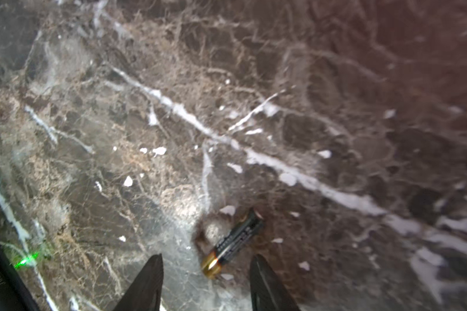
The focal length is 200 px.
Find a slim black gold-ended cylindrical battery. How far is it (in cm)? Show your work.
Pixel: (249, 226)
Edges: (203, 273), (259, 213)
Span in the image = √((259 - 203)² + (273 - 213)²) = 82 px
Actual span ≈ 4.5 cm
Depth = focal length × actual span / span in the image = 200 × 4.5 / 82 = 11.0 cm
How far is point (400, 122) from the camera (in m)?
0.088
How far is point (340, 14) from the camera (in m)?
0.096
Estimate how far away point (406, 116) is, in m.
0.087
